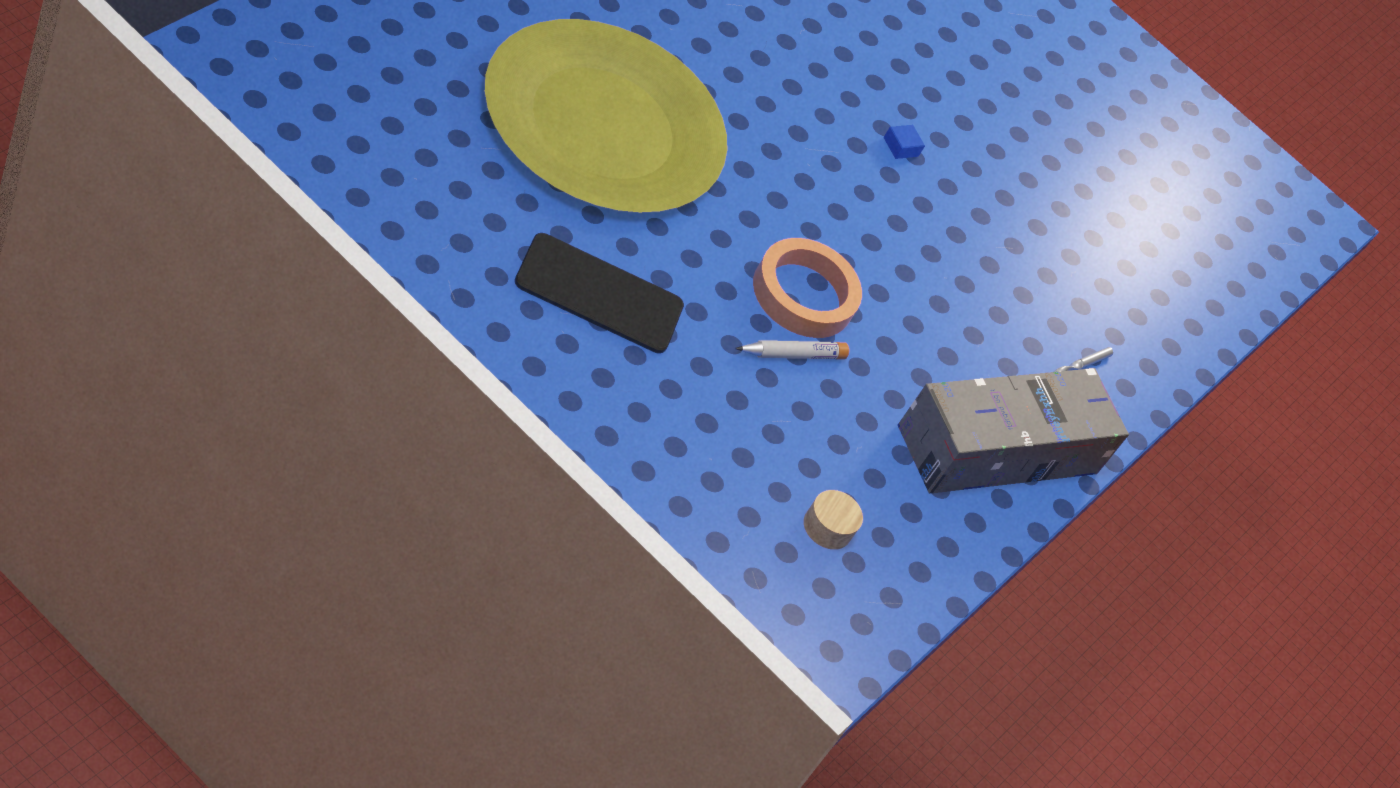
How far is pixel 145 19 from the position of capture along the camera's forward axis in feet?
7.850

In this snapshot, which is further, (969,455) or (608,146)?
(608,146)

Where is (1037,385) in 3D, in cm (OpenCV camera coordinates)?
(31.9, -0.8, 245.9)

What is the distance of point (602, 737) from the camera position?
225.9 cm

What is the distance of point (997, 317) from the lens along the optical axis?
259.5 centimetres

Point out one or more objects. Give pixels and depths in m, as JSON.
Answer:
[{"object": "plate", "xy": [606, 115], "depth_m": 2.564}]

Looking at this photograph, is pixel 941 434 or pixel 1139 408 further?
pixel 1139 408

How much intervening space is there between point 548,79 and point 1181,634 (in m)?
1.278

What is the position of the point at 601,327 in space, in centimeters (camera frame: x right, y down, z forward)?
(-9.1, -6.1, 239.8)

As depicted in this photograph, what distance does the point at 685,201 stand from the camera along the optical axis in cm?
251.2

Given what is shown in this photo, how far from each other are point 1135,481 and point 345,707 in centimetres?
138.2

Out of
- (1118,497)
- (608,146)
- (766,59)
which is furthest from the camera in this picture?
(1118,497)

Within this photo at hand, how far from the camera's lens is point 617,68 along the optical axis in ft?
8.554

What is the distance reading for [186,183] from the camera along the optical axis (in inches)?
89.12

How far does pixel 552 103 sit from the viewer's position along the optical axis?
2.548m

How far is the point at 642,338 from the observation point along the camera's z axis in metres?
2.399

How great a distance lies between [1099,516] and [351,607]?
4.395ft

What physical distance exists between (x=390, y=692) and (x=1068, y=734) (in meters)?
1.077
